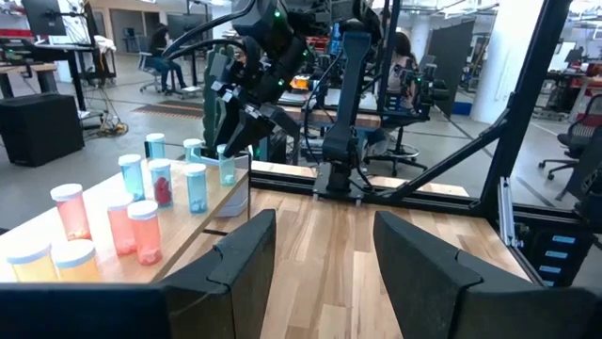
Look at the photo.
Prompt: With 300 millimeters more along my pointing direction, would I still be short of the pink bottle at (122, 231)? True or false?
Response: false

Prompt: With 84 millimeters more along my pointing direction, would I still be short of the small bottle at (68, 193)? True or false?
Response: true

Prompt: With 160 millimeters more along my pointing direction, would I still be short of the blue bottle at (130, 160)? True or false?
Response: true

Prompt: How should I move — left/right, up/down — so the gripper aims at the pink bottle at (122, 231) (millimeters)?
Response: left 194 millimeters, then down 106 millimeters

Prompt: Relative to the gripper, is the blue bottle at (130, 160) on the left? True or false?
Response: true

